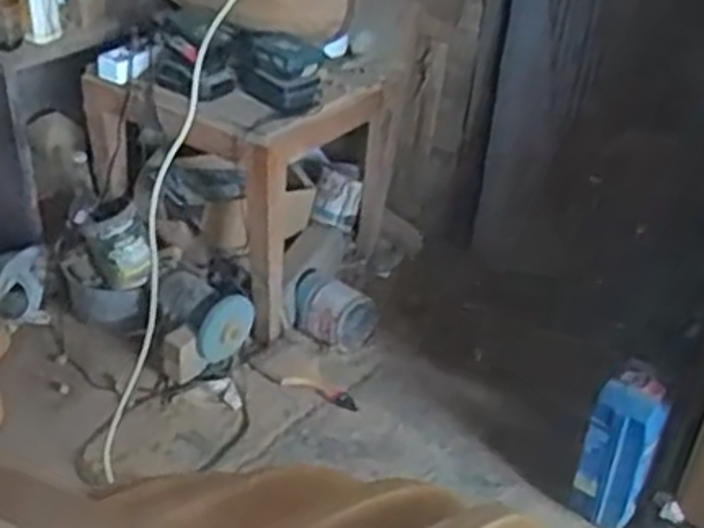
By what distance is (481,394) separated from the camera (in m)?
1.68

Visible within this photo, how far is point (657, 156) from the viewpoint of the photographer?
161.1 cm

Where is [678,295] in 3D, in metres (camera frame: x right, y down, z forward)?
(0.542, 0.053, 1.612)

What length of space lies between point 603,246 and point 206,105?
0.74 metres

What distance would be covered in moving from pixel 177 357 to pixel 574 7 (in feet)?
2.86

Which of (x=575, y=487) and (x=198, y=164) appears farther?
(x=198, y=164)

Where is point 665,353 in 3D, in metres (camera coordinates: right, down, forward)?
(0.530, 0.153, 1.636)

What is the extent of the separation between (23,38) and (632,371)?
1.14 meters

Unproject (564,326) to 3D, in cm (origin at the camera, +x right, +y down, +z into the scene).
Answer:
(38.8, 11.4, 175.8)

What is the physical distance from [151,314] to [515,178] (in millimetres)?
713

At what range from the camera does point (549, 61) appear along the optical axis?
5.538 feet

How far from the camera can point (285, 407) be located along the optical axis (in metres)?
1.59

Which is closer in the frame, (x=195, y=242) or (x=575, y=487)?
(x=575, y=487)

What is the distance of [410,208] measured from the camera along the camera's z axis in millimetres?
1871

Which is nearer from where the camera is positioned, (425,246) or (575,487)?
(575,487)

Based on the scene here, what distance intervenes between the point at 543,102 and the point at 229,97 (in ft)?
1.84

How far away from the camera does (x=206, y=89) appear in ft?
5.17

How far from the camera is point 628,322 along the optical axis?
168.9 cm

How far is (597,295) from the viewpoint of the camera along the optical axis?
5.638 feet

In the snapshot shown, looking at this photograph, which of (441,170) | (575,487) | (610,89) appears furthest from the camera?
(441,170)

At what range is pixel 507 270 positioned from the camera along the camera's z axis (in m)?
1.81

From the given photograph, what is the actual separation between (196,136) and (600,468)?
0.83 metres

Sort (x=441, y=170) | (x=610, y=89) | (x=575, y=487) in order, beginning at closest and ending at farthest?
(x=575, y=487), (x=610, y=89), (x=441, y=170)
